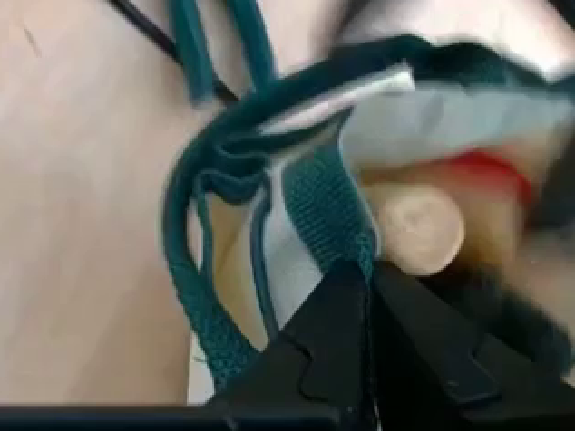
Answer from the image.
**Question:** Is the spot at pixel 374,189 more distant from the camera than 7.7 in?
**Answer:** No

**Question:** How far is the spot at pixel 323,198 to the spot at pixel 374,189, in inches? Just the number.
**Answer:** 0.5

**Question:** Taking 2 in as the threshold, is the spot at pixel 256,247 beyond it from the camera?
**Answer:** Yes

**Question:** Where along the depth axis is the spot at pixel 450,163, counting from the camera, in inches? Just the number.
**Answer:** 5.1

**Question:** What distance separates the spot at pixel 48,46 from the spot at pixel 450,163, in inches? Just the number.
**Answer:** 7.0

